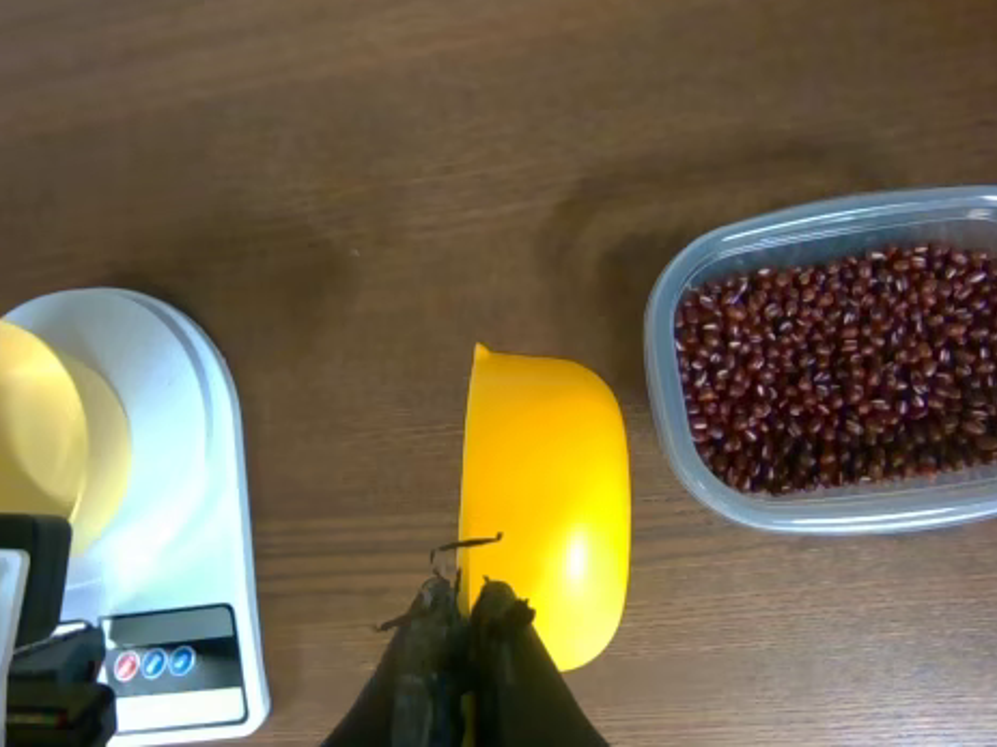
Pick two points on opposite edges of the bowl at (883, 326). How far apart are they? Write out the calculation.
Physical size ≈ 12.2 cm
Opposite edges: (862, 197), (917, 528)
Apparent size = sqrt((917 - 862)^2 + (528 - 197)^2) = 336 px
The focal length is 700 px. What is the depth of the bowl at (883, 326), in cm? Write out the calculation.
Distance = focal length * physical size / apparent size = 700 * 12.2 / 336 = 25.4 cm
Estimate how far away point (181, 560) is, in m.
0.328
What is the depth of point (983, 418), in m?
0.272
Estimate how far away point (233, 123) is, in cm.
39.0
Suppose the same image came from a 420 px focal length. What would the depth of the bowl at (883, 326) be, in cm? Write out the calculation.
Distance = focal length * physical size / apparent size = 420 * 12.2 / 336 = 15.2 cm
